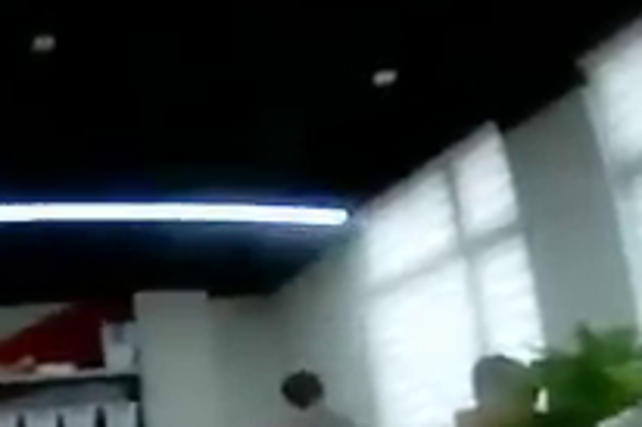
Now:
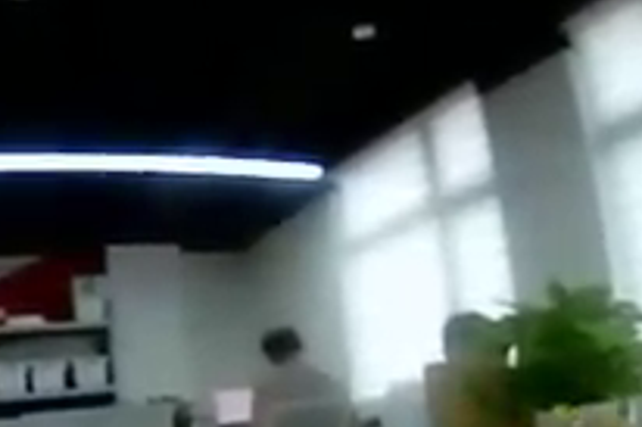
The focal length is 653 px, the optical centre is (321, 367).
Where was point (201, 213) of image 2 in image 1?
[225, 258]
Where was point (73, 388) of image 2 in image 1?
out of view
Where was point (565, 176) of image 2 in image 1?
[588, 213]
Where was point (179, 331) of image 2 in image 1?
[208, 378]
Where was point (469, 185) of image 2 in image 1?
[493, 225]
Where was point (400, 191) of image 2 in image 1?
[426, 233]
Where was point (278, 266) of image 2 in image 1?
[305, 311]
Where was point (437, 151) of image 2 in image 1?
[461, 191]
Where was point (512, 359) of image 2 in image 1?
[542, 404]
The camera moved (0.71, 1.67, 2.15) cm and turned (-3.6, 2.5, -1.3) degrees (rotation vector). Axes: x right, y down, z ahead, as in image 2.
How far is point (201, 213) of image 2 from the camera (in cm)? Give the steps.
In image 1: (225, 258)
Lens distortion: small
Without the rotation = (225, 258) rotated by (3.6, -2.5, 1.3) degrees = (197, 212)
Shift in x = 197 - 201 = -4 px, too small to triangulate
Depth: about 549.0 cm
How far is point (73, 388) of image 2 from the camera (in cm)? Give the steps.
In image 1: out of view, so can't triangulate
Depth: about 493.7 cm
